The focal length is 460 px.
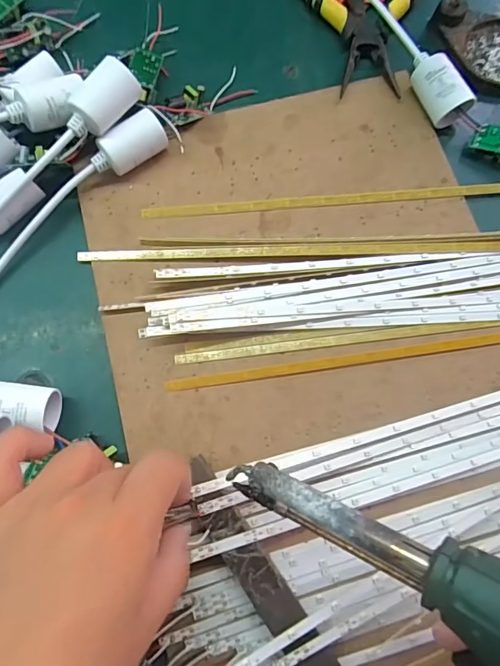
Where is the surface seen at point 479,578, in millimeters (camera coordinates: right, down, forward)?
(80, 85, 159)

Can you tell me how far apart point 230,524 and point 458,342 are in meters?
0.181

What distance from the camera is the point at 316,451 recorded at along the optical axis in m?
0.263

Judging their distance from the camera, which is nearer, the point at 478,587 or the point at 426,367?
the point at 478,587

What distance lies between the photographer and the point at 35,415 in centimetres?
26.1

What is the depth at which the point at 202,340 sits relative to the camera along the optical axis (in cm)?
29.4

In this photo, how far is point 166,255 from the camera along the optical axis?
0.309m

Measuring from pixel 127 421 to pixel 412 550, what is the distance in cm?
17.6

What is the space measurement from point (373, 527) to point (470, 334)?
0.540ft

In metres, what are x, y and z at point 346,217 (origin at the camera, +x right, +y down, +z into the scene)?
(0.067, -0.081, 0.320)

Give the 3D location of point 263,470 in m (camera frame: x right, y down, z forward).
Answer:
(0.007, 0.064, 0.213)

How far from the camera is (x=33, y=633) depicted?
0.151 m

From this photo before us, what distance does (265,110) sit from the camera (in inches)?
13.42

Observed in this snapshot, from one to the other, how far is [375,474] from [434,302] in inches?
4.57

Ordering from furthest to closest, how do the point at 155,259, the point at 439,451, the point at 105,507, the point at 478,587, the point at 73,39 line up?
the point at 73,39 > the point at 155,259 > the point at 439,451 > the point at 105,507 > the point at 478,587

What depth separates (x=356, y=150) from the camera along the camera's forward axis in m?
0.334

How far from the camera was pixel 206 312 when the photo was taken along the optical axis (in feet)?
0.926

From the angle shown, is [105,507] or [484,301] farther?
[484,301]

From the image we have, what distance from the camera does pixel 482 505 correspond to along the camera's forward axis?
26.1 centimetres

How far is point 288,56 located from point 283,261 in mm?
176

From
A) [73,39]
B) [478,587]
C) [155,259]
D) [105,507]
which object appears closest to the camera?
[478,587]

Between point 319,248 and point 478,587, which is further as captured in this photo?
point 319,248

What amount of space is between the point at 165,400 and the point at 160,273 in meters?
0.081
